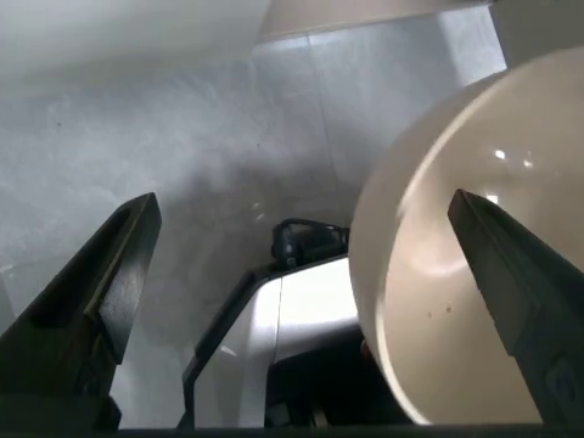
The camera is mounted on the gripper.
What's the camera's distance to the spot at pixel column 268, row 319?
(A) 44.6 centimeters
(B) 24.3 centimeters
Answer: A
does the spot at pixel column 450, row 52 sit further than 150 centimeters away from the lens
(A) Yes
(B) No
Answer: B
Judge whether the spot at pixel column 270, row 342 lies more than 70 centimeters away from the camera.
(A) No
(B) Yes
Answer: A
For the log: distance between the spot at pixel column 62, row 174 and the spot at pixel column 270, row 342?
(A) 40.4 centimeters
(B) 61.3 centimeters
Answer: A
